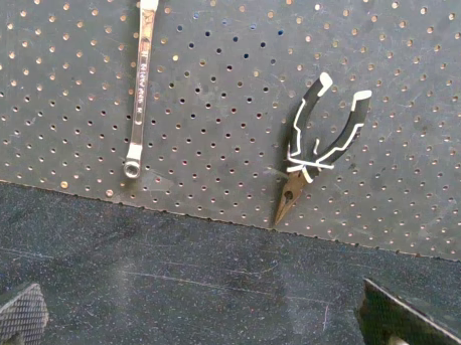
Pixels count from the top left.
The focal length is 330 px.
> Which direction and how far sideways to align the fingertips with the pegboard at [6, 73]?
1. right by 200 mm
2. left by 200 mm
2.
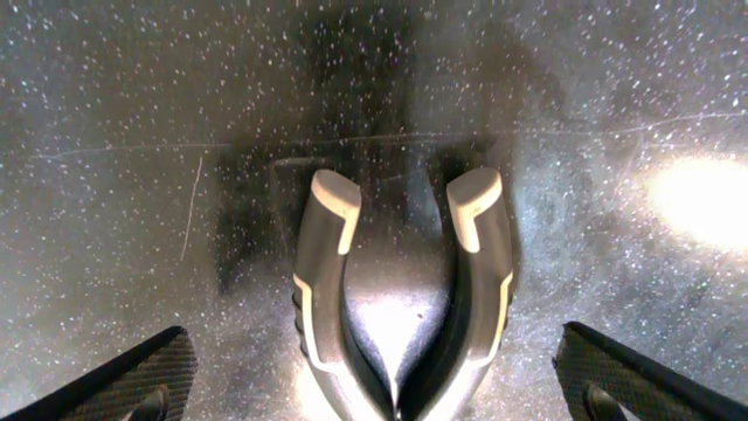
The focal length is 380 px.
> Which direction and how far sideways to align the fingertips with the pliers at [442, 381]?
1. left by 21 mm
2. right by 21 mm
2.
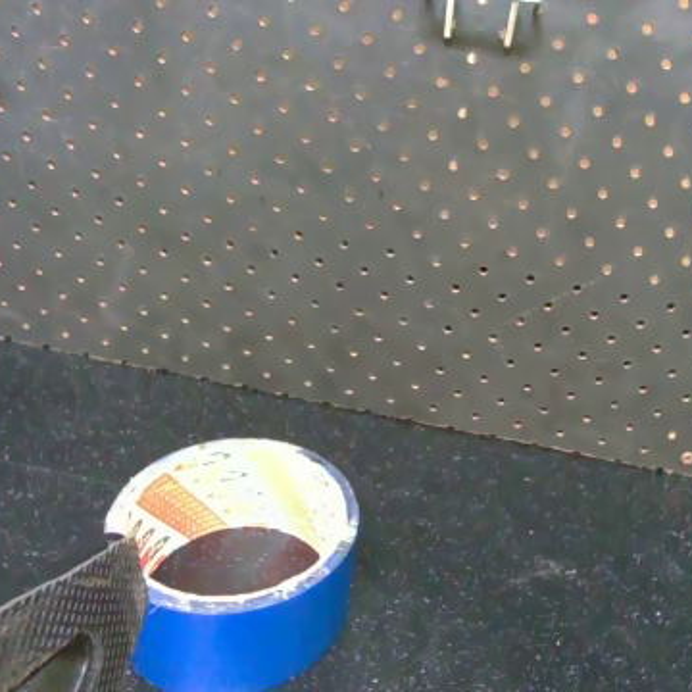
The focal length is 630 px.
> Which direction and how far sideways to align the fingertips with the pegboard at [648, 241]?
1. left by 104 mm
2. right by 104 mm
2.
